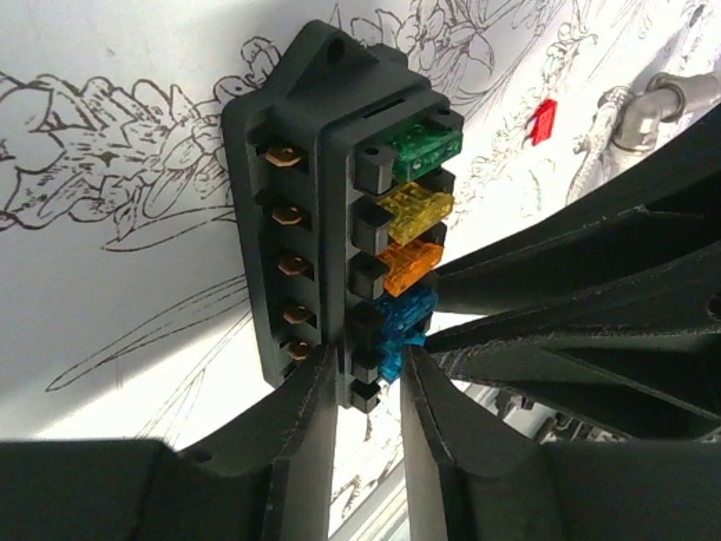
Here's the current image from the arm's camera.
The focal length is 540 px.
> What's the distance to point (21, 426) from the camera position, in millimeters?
The camera is 110 mm from point (21, 426).
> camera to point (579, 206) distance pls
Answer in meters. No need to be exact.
Close to 0.14 m.
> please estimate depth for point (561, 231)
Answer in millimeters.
The camera is 143 mm from point (561, 231).
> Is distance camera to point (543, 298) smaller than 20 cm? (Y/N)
Y
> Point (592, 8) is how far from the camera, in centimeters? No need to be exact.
23 cm, roughly.
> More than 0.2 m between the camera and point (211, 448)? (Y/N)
N
